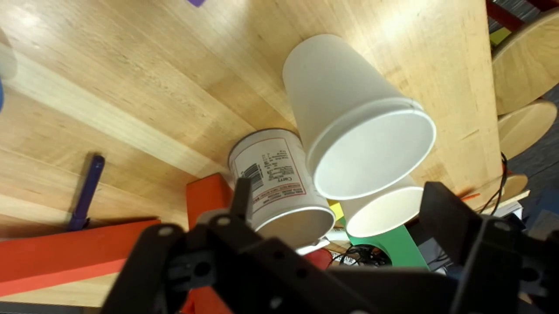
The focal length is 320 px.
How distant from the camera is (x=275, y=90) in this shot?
10.06 inches

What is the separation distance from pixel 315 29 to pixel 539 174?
13.645 feet

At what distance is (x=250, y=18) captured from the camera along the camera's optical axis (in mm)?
205

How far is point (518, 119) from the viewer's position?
1.08 metres

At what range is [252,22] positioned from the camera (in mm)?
208

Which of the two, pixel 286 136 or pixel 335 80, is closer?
pixel 335 80

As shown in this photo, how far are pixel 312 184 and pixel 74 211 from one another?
0.21 m

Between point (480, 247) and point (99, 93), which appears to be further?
point (99, 93)

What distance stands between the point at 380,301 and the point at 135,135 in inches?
8.88

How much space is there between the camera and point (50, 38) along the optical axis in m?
0.18

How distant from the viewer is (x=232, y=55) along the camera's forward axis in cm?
22.2

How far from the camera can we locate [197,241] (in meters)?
0.11

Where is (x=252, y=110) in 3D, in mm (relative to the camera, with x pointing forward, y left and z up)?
(265, 23, 38)

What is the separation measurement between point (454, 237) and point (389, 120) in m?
0.07

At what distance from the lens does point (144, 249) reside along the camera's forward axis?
0.321 ft

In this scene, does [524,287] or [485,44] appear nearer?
[524,287]

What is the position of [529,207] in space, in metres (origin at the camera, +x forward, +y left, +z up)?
(0.750, -0.583, -0.119)
